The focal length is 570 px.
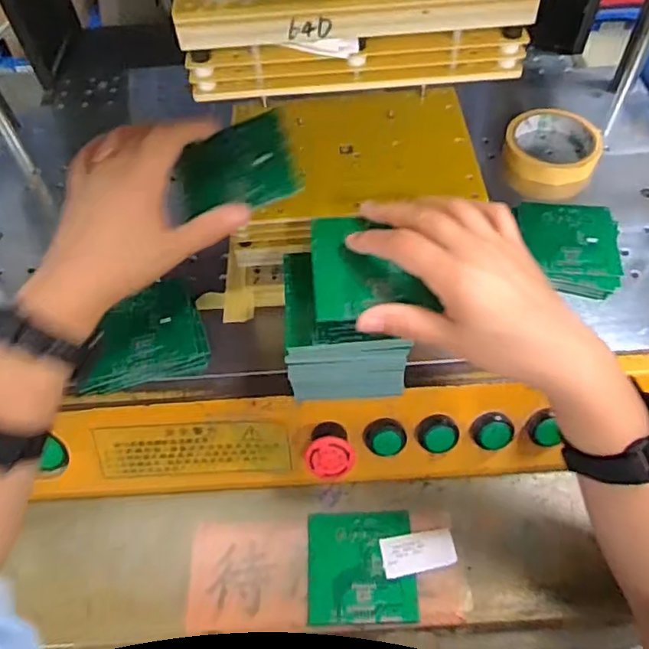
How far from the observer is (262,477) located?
0.47 metres

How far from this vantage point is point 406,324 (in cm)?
33.0

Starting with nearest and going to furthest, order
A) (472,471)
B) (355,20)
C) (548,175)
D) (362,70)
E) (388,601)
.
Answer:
(355,20), (362,70), (388,601), (472,471), (548,175)

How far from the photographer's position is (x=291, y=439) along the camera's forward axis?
45.2 centimetres

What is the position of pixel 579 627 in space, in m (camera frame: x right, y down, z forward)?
(0.181, 0.215, 0.402)

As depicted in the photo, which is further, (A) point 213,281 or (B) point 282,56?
(A) point 213,281

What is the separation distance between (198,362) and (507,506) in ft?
0.91

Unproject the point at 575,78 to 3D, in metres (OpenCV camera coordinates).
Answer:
(0.296, -0.290, 0.670)

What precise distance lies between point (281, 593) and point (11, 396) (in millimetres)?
247

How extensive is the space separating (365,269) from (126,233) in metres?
0.15

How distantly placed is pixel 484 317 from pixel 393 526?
218 mm

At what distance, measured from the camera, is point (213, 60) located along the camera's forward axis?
0.33 metres

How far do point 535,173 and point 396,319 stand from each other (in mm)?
304

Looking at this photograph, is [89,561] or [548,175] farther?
[548,175]

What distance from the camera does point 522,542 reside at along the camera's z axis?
0.44 metres

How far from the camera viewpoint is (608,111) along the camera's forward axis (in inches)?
25.75

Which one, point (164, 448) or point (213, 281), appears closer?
point (164, 448)

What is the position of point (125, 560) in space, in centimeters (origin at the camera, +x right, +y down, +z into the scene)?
(-15.5, 18.5, 44.4)

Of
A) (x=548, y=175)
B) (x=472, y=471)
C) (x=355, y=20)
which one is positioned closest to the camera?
(x=355, y=20)

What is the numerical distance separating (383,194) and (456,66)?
0.383ft

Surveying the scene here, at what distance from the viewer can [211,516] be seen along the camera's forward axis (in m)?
0.47

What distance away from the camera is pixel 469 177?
0.44 metres

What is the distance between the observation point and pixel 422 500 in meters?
0.47
